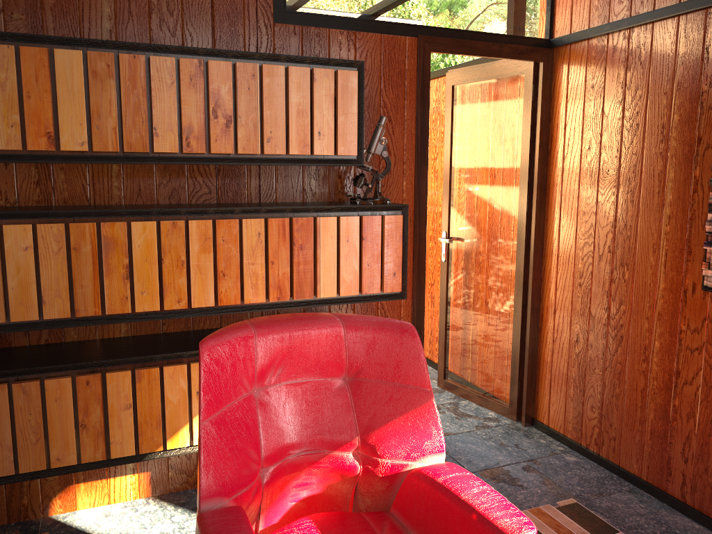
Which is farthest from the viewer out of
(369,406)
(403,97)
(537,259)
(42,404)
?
(537,259)

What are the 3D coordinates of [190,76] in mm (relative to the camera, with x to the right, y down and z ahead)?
(-557, -638, 2069)

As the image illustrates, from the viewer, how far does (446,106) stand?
3.60 m

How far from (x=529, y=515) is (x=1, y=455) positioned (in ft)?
6.30

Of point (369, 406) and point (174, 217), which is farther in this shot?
point (174, 217)

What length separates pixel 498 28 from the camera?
2894mm

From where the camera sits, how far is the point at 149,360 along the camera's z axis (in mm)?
2179

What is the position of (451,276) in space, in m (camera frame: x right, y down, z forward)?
(0.57, 0.06, 3.69)

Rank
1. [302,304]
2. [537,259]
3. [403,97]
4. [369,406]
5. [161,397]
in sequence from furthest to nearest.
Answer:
[537,259] → [403,97] → [302,304] → [161,397] → [369,406]

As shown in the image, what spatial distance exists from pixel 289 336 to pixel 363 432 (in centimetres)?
31

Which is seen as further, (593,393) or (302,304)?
(593,393)

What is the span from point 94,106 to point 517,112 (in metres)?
2.07

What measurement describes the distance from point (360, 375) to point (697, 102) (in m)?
1.70

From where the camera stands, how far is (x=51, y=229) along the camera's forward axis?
6.47 ft

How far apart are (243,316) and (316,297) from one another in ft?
1.28

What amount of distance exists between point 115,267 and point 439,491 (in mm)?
1306

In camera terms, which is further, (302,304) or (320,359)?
(302,304)

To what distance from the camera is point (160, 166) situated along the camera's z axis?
2.37 meters

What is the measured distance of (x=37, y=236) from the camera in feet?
6.51

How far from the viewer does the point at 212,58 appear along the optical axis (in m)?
2.12

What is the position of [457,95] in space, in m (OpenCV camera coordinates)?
(0.58, -0.98, 3.53)

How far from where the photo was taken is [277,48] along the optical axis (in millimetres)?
2481

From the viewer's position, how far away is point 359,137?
2.36 meters
